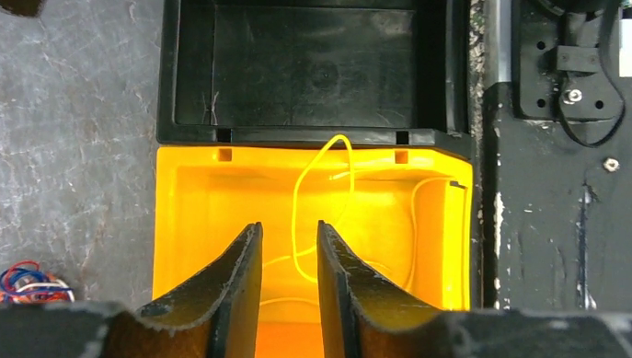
The distance between the camera and pixel x=559, y=167 comes out to 28.6cm.
Of pixel x=341, y=341 and pixel x=40, y=174, the one sitting further away is pixel x=40, y=174.
The estimated depth of pixel x=383, y=142 from the camera is 20.0cm.
Looking at pixel x=165, y=108 and pixel x=64, y=84, what sits nearer the lens is pixel x=165, y=108.
The 3D distance between pixel x=341, y=341 and pixel x=559, y=167 comes to 26.9cm.
